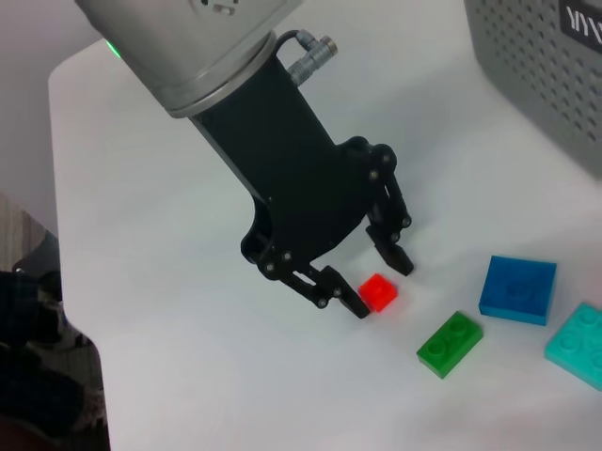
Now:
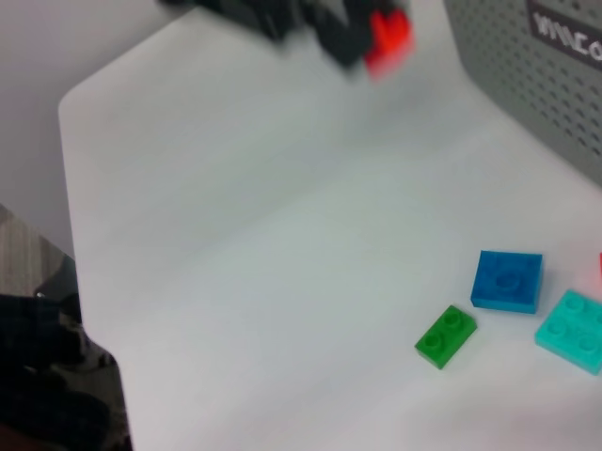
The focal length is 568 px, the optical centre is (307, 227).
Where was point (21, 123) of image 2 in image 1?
[9, 92]
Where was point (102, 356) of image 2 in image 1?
[80, 336]
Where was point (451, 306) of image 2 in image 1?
[457, 313]
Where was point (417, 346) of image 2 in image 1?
[419, 352]
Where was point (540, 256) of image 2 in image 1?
[554, 266]
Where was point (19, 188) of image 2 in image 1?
[3, 159]
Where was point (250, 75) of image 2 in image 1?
hidden
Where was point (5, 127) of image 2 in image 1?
out of view
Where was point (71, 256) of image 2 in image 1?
[55, 234]
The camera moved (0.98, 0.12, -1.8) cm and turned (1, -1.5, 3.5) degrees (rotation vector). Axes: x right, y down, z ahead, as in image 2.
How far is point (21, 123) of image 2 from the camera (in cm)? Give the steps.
In image 1: (9, 92)
Lens distortion: small
Corrected for the turn = (9, 92) rotated by (-1, 1.5, -3.5) degrees = (22, 122)
Parallax in x = 22 − 21 = 1 px, too small to triangulate
Depth by eye ≈ 72.0 cm
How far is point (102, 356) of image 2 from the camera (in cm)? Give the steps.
In image 1: (80, 336)
Lens distortion: small
Corrected for the turn = (80, 336) rotated by (-1, 1.5, -3.5) degrees = (104, 358)
Parallax in x = 104 − 102 = 2 px, too small to triangulate
Depth by eye ≈ 125.3 cm
